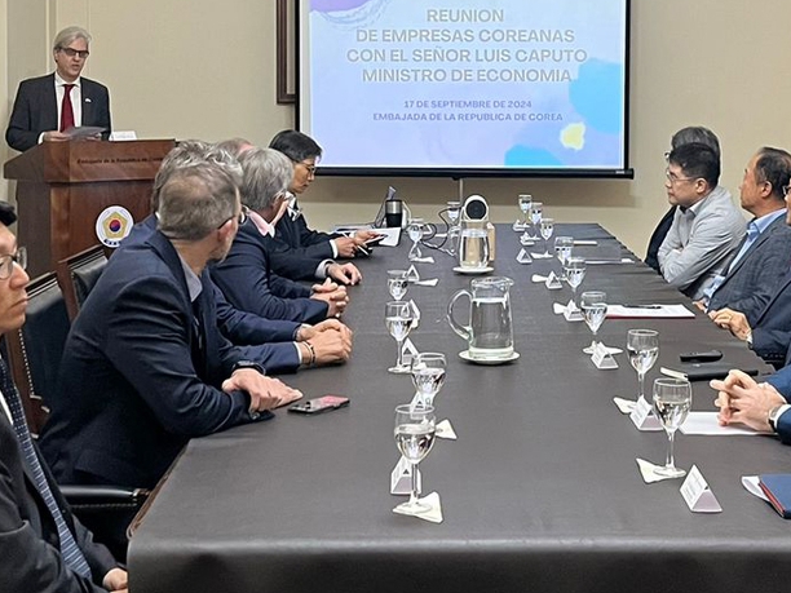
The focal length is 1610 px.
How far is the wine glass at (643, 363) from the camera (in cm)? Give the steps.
Opposite edges: (642, 329), (642, 401)
Actual span ≈ 15.4 cm
Span in the image = 401 − 329 = 72 px
Distance from the camera = focal length × actual span ÷ span in the image = 1610 × 15.4 ÷ 72 = 344.4 cm
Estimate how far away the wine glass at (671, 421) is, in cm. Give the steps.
Opposite edges: (671, 377), (662, 480)
Actual span ≈ 18.0 cm
Span in the image = √((671 − 662)² + (480 − 377)²) = 103 px
Distance from the camera = focal length × actual span ÷ span in the image = 1610 × 18.0 ÷ 103 = 281.4 cm
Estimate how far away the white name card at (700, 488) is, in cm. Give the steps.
Opposite edges: (690, 467), (719, 513)
Actual span ≈ 8.6 cm
Span in the image = √((719 − 690)² + (513 − 467)²) = 54 px
Distance from the camera = focal length × actual span ÷ span in the image = 1610 × 8.6 ÷ 54 = 256.4 cm
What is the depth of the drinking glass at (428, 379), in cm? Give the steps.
Opposite edges: (429, 352), (425, 406)
Actual span ≈ 10.8 cm
Span in the image = √((429 − 425)² + (406 − 352)²) = 54 px
Distance from the camera = focal length × actual span ÷ span in the image = 1610 × 10.8 ÷ 54 = 322.0 cm
